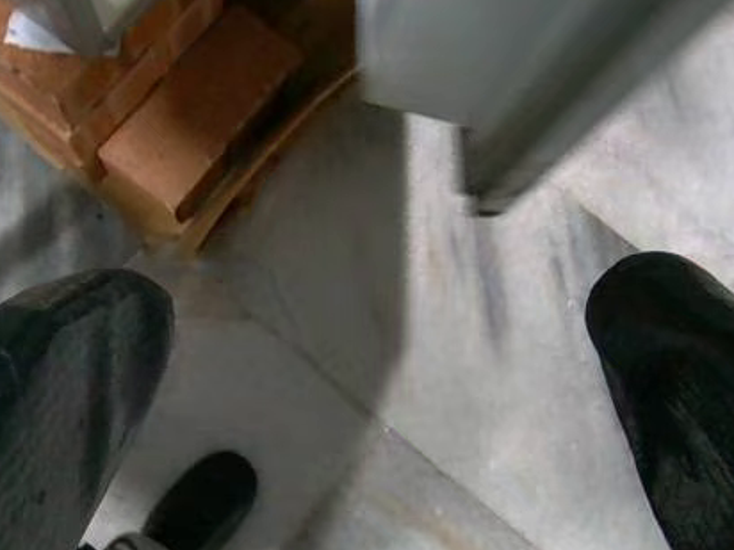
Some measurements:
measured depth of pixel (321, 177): 70.2 cm
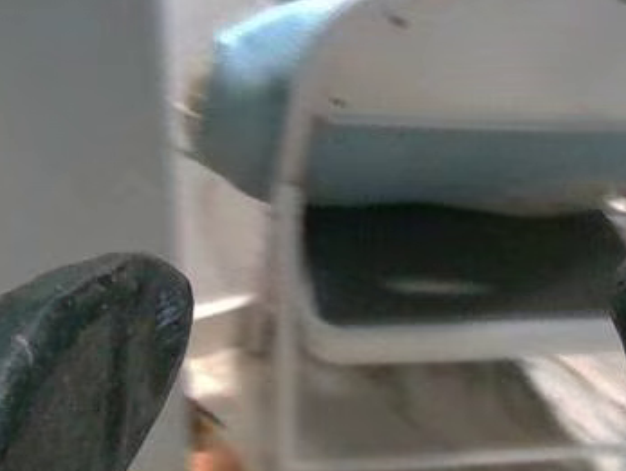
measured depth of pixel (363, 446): 97.0 cm
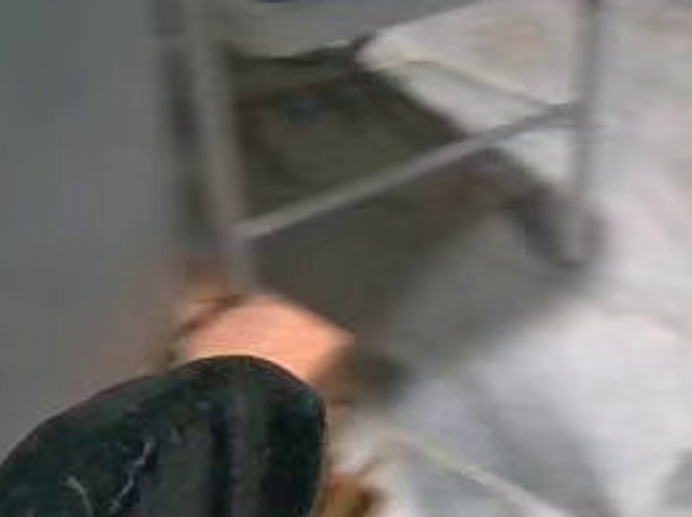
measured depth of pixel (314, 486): 11.0 cm
